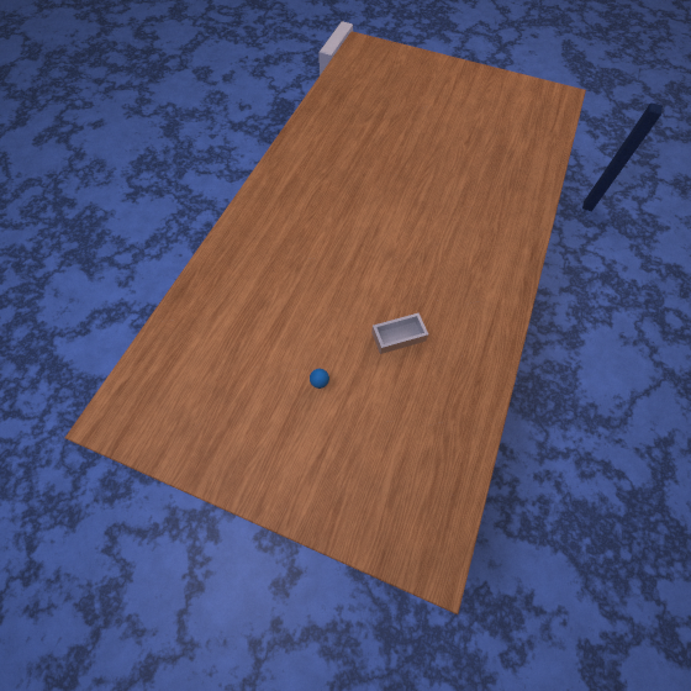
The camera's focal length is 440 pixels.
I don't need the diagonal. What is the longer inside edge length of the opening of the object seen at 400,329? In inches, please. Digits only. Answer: 4
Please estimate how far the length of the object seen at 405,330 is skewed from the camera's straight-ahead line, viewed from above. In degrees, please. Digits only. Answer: 70
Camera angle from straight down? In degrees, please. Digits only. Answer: 27
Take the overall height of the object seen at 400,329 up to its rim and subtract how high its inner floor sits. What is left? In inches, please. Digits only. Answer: 1
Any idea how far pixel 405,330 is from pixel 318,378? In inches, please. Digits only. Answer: 9
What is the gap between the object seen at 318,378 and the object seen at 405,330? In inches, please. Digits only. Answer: 5
